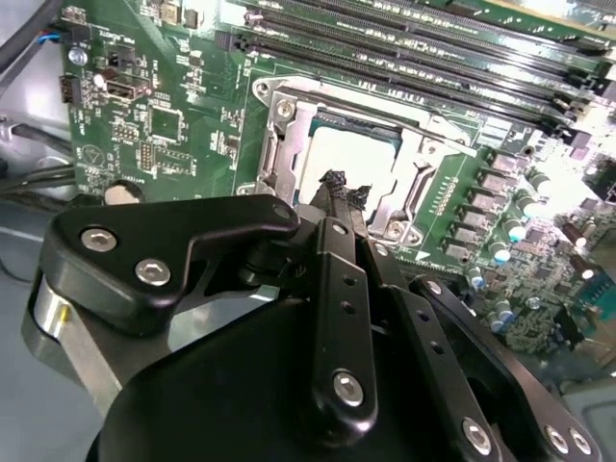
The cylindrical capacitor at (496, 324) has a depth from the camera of 9 inches.
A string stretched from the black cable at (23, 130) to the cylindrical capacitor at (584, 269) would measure 12 inches.
